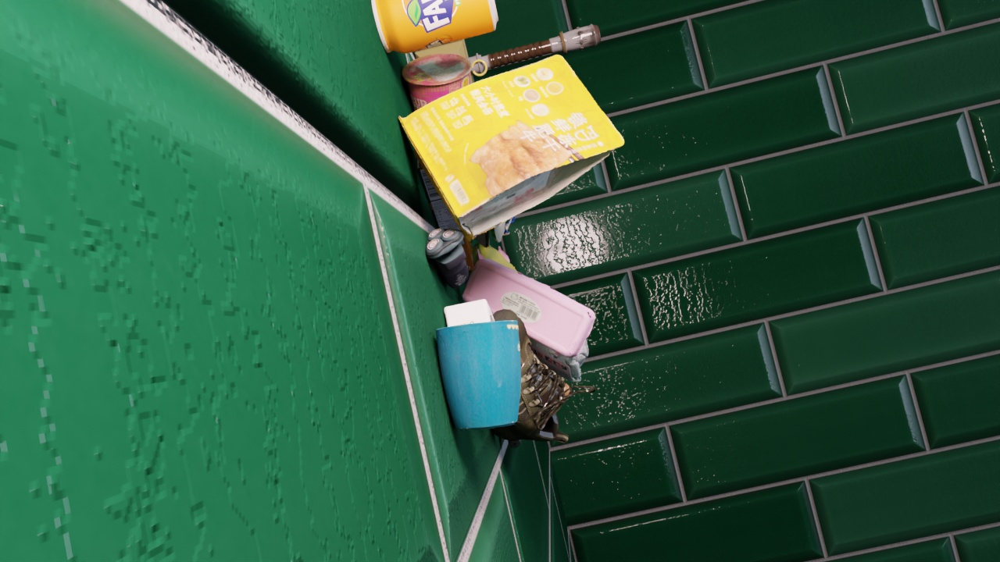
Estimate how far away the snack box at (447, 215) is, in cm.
101.2
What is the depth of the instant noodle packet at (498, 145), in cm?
85.9
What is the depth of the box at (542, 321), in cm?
103.9
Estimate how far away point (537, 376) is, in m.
0.938
